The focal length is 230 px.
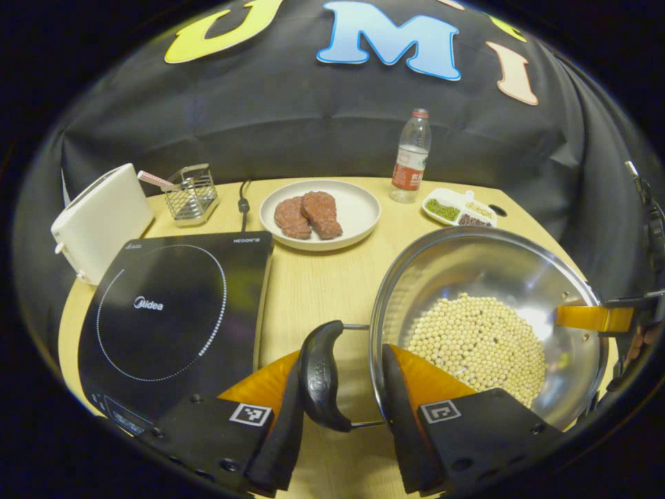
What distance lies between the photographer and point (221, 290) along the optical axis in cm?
21.4

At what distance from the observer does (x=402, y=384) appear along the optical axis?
89mm

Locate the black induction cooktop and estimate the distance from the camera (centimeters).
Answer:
[169, 312], 18.3 centimeters

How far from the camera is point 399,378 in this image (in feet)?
0.313

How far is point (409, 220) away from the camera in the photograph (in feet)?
1.365

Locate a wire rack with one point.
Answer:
(191, 194)

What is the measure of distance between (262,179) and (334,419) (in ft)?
1.938

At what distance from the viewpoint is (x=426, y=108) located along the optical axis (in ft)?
1.309

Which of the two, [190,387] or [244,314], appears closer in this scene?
[190,387]

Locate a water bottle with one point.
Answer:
(410,156)

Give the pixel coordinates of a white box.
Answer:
(103, 222)

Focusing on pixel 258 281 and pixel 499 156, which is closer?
pixel 258 281

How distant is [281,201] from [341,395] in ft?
1.281

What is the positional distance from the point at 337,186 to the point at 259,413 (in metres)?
0.456

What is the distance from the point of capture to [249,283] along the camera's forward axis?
22.6 centimetres

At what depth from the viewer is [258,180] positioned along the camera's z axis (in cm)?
54.7

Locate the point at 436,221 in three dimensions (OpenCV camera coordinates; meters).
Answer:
(0.214, -0.067, 0.417)

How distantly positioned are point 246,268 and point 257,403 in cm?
18.8

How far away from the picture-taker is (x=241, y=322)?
0.615 ft

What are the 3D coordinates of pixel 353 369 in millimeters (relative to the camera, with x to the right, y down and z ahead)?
(21, 145, 202)

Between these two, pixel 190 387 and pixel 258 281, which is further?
pixel 258 281

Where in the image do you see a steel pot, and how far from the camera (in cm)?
[488, 263], 22.3 cm
